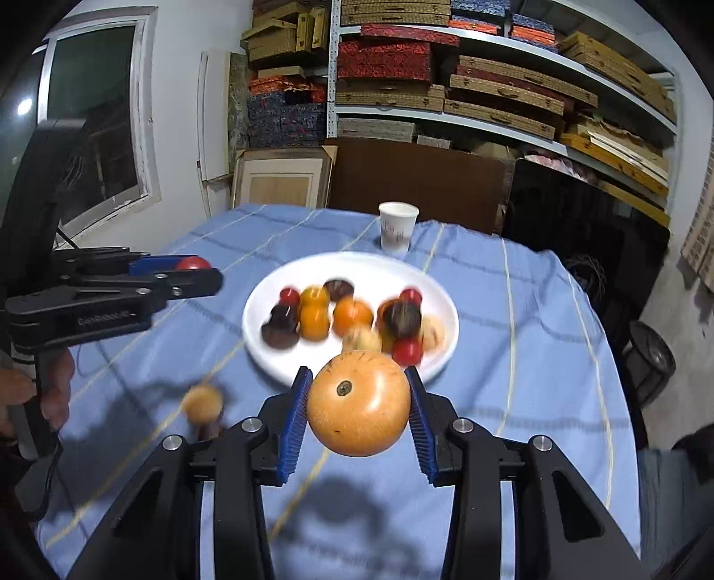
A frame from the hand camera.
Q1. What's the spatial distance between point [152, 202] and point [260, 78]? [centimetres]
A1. 97.9 cm

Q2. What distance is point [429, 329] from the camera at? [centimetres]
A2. 28.9 cm

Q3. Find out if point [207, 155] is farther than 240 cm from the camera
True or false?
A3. false

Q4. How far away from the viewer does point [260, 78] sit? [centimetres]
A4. 116.9 cm

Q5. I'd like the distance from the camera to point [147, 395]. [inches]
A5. 9.1 in

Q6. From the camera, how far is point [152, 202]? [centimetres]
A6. 104.6 cm

